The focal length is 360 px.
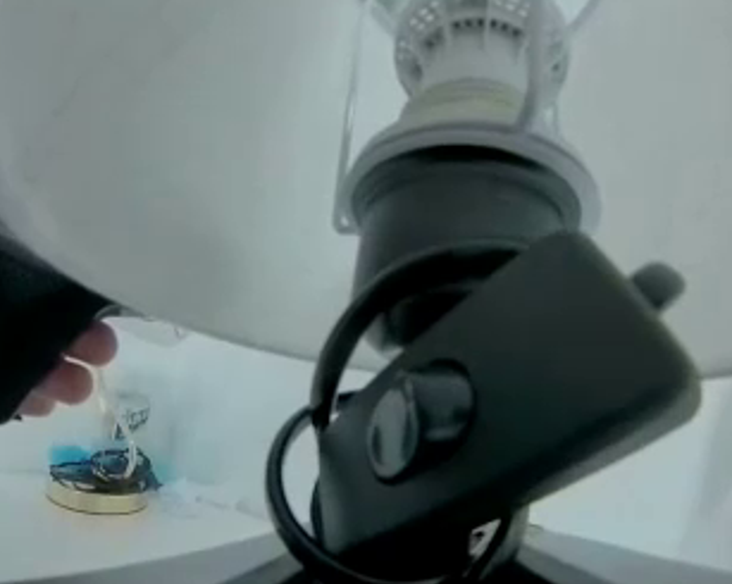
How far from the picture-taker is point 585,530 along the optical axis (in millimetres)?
311

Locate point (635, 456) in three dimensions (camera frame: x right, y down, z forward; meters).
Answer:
(0.309, 0.183, 0.316)

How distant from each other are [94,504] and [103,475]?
59 mm

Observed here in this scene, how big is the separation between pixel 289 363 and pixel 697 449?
1.937ft

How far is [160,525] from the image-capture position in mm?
394

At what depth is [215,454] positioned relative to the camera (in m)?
0.583

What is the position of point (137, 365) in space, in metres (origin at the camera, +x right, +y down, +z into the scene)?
(-0.422, 0.123, 0.608)

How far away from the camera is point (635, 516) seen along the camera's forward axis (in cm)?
29.2

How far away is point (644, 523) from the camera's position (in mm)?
284

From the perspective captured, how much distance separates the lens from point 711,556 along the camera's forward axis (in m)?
0.232

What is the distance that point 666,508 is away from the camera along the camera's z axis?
0.279m

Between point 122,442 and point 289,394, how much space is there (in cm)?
29.3

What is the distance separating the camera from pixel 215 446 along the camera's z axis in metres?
0.588

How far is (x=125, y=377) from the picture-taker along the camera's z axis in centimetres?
58.5

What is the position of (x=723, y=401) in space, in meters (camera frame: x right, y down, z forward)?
(0.419, 0.116, 0.289)
